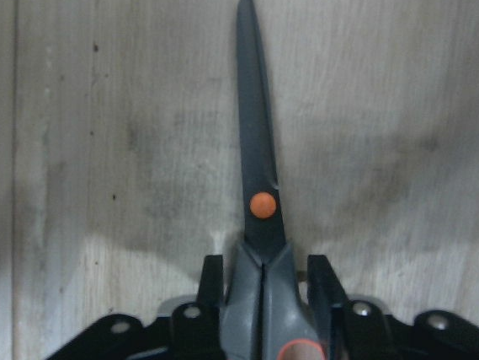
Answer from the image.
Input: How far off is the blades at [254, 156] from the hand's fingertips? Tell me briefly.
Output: roughly 6.4 cm
